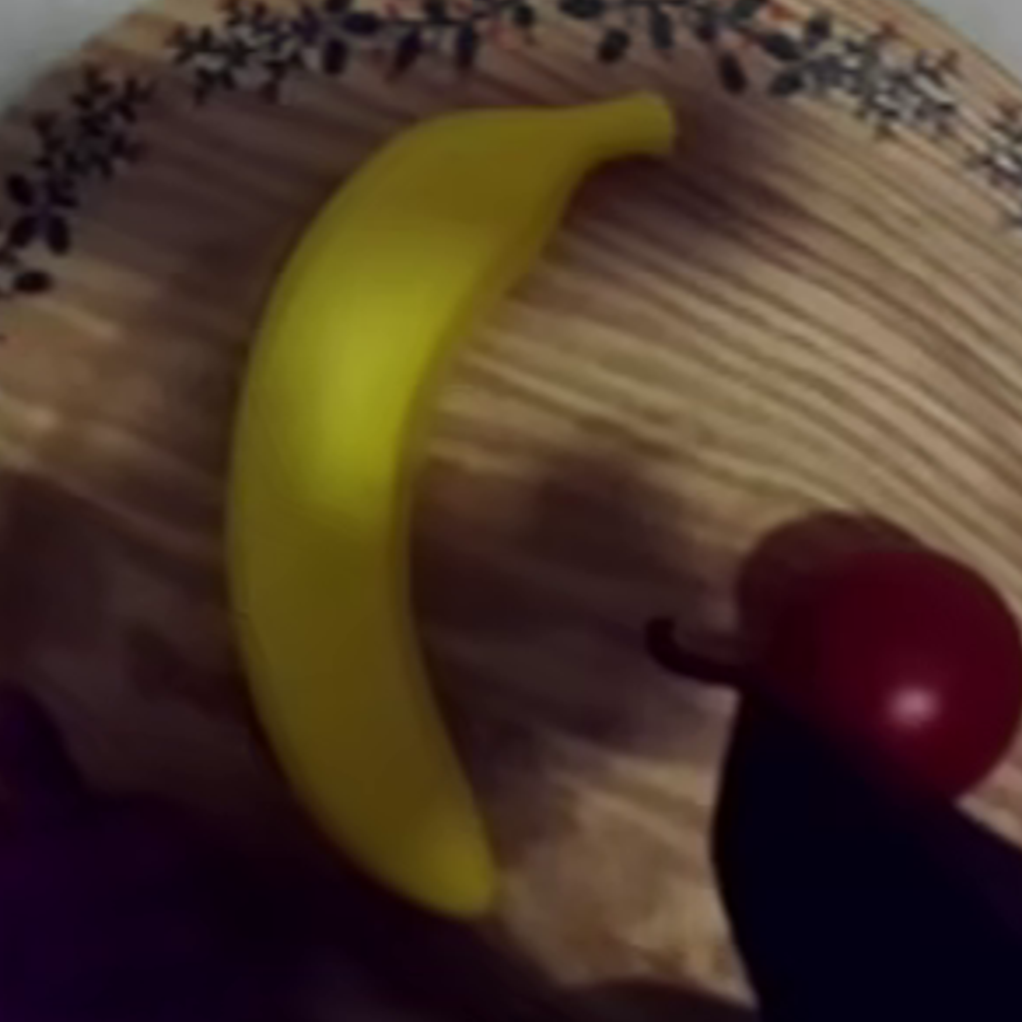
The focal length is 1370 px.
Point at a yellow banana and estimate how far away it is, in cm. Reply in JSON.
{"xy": [355, 491], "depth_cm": 21.9}
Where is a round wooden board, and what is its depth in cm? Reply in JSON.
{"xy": [78, 351], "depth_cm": 25.6}
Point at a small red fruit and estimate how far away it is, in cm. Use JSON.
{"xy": [894, 666], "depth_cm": 20.4}
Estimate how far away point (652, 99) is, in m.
0.23
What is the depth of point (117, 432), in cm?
25.7
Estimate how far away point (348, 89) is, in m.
0.25
